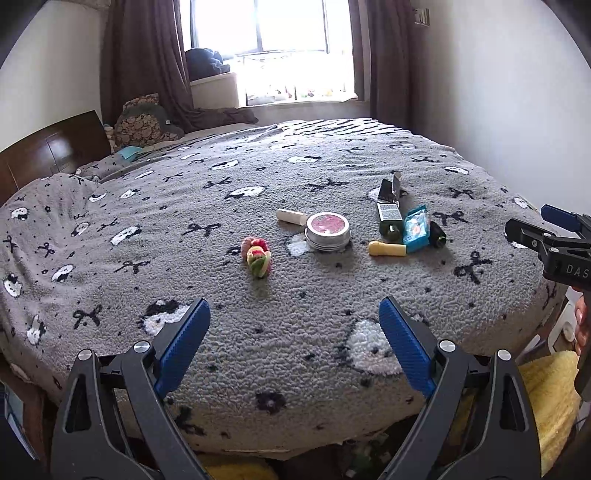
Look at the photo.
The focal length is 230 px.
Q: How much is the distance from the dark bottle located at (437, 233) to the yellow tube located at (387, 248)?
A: About 8.8 centimeters.
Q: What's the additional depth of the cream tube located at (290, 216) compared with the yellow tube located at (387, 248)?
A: About 7.9 centimeters.
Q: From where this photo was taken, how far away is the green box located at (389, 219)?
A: About 34.1 centimeters.
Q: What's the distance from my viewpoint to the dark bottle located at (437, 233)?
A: About 29.9 centimeters.
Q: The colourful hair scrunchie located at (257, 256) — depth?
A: About 28.9 centimeters.
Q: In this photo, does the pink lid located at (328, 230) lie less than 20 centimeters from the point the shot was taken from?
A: Nope.
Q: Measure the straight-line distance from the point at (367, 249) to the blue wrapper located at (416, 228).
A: About 8.5 centimeters.
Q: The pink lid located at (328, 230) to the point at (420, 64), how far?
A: About 202.8 centimeters.
